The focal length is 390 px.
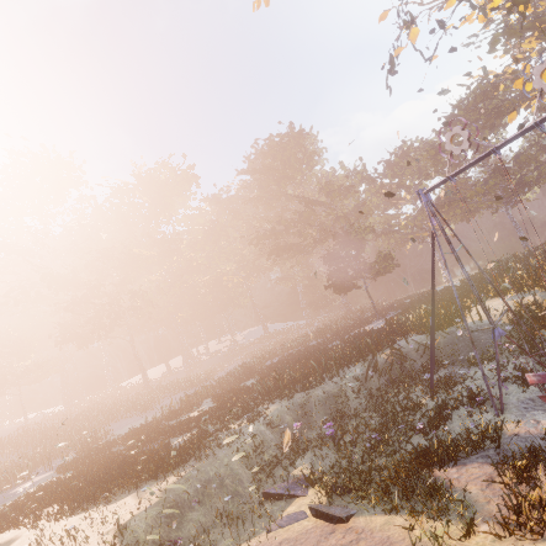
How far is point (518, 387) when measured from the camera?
11744mm

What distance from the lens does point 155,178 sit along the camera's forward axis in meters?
62.6

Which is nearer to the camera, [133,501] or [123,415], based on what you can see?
[133,501]

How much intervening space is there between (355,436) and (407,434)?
6.65 feet

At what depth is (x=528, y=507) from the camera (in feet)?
20.9

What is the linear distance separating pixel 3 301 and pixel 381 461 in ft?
196

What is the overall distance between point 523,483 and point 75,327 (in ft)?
182

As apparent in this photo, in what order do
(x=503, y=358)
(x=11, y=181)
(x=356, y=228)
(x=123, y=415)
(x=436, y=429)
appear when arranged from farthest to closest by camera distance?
(x=11, y=181), (x=123, y=415), (x=356, y=228), (x=503, y=358), (x=436, y=429)

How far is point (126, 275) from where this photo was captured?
5404 cm

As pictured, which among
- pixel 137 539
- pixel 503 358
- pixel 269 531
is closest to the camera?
pixel 269 531

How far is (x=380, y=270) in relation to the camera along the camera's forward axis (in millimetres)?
36531

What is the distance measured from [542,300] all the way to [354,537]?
13273mm

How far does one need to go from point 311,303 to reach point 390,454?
48.2m

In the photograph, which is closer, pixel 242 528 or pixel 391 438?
pixel 242 528

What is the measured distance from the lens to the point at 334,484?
1006 centimetres

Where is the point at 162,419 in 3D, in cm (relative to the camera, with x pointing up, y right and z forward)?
(-1010, -789, 2866)

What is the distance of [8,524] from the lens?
50.8 feet

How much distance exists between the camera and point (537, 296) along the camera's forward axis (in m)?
18.4

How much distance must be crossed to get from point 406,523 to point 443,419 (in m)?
4.13

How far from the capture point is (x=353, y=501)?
30.9 ft

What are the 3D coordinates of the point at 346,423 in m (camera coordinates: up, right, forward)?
(-5.08, 2.50, 14.35)

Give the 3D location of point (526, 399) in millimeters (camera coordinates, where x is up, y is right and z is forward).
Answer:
(-3200, 6541, 10892)
